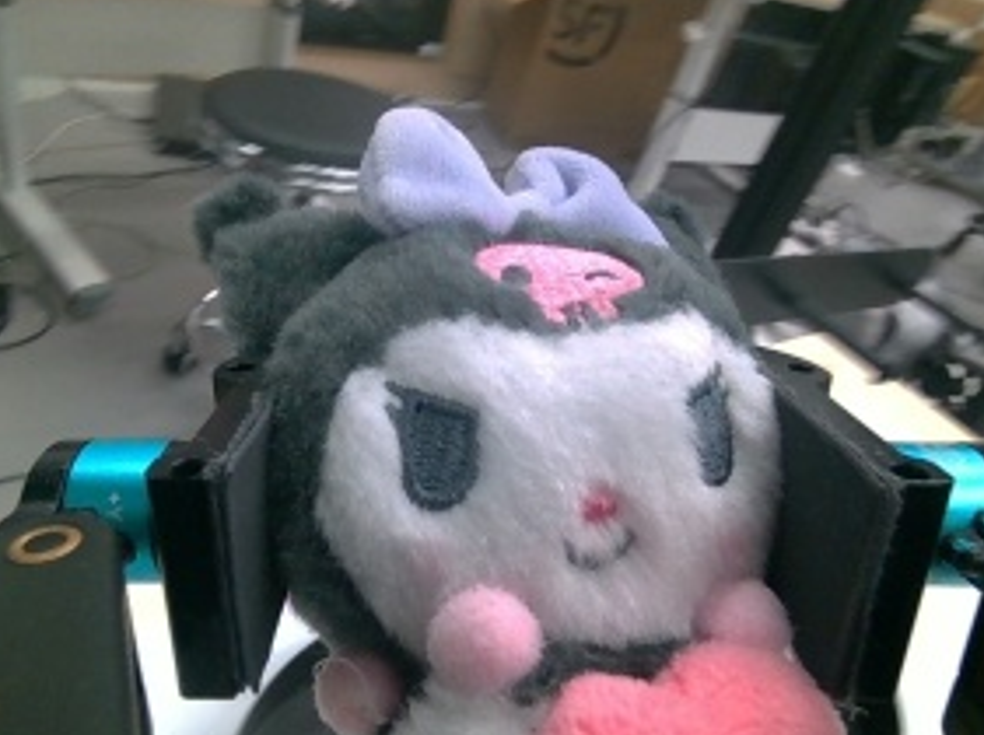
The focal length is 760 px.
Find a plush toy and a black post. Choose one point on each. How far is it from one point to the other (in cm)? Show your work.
Plush toy: at (523, 456), depth ≈ 7.8 cm
Black post: at (863, 33), depth ≈ 116.0 cm
Offset across the image ≈ 84.9 cm
Depth offset = 116.0 − 7.8 = 108.2 cm
Straight-line distance = √(offset across the image² + depth offset²) = √(84.9² + 108.2²) = 137.5 cm
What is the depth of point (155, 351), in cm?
134.5
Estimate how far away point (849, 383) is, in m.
0.595
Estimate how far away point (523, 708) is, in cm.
7.2
